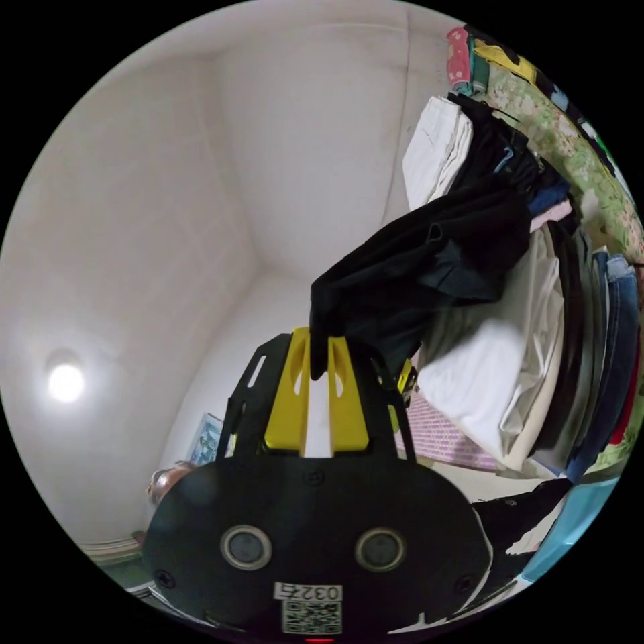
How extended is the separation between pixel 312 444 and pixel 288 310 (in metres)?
1.58

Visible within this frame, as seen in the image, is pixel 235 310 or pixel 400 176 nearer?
pixel 400 176

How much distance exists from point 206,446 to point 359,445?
2490 mm

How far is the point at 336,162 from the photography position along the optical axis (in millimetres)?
1059

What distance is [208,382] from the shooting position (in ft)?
6.68

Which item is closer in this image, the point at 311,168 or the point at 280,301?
the point at 311,168

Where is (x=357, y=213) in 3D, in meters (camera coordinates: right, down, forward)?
(0.308, -0.947, 1.399)

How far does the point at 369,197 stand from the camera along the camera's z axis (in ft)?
4.02

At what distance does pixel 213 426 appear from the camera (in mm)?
1800

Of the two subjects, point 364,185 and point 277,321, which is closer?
point 364,185

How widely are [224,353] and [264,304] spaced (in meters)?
0.82

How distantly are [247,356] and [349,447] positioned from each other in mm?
2301

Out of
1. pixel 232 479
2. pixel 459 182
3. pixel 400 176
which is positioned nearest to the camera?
pixel 232 479

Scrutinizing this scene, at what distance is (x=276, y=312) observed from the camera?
2.37m

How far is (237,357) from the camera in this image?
2157 mm

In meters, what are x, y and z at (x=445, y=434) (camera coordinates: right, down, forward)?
(0.485, 0.415, 0.572)

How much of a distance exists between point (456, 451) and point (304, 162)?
75.25 inches

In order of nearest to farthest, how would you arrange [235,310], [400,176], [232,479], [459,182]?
[232,479]
[459,182]
[400,176]
[235,310]

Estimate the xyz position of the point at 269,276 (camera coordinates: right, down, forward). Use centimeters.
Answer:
(-73.3, -72.9, 260.7)

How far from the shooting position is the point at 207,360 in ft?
7.07

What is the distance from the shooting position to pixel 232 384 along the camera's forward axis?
2.02m

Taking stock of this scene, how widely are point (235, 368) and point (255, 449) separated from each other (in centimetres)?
231.4

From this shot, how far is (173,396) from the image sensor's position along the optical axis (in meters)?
1.81
